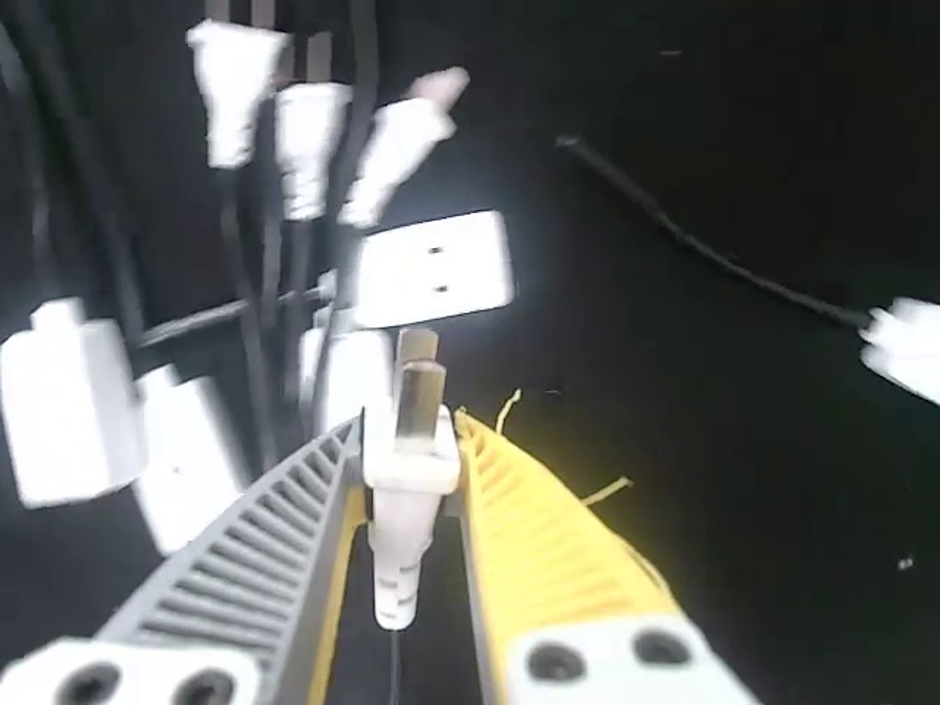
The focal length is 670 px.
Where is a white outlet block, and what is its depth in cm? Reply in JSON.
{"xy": [432, 269], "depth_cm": 21.2}
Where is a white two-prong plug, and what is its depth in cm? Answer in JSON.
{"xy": [404, 466], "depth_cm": 11.5}
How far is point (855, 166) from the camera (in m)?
0.22
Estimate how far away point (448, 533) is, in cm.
24.1
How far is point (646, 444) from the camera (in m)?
0.24
